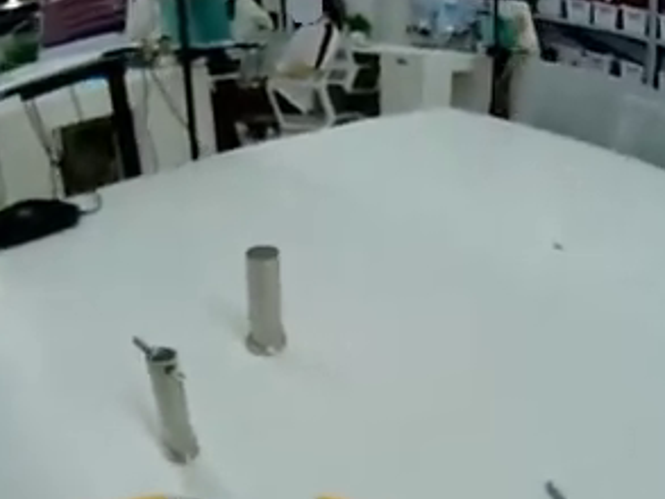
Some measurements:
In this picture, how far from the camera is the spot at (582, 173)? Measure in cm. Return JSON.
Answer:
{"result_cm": 69.3}
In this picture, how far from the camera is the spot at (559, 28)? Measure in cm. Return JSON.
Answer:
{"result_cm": 455.6}
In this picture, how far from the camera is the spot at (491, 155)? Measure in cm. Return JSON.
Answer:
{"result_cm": 73.4}
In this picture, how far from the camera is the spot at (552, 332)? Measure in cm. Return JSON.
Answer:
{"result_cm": 31.5}
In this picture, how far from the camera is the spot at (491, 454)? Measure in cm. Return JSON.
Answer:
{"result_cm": 22.0}
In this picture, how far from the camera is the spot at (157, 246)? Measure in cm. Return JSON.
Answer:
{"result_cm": 41.5}
